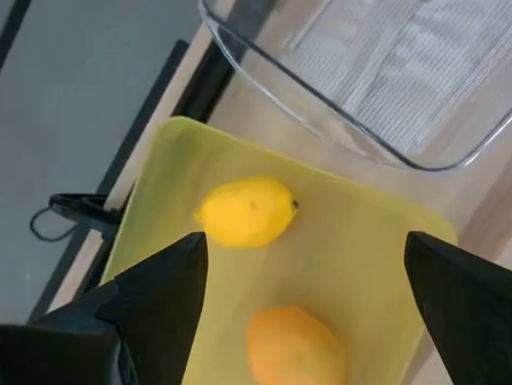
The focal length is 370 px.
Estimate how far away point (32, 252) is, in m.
1.39
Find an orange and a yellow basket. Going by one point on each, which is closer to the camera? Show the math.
Orange: pixel (295, 344), depth ≈ 22.4 cm
Yellow basket: pixel (160, 194), depth ≈ 26.0 cm
Comparison: 22.4 < 26.0
Answer: orange
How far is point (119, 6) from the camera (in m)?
1.31
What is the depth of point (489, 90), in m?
0.24
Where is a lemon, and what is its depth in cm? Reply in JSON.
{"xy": [245, 210], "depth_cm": 23.7}
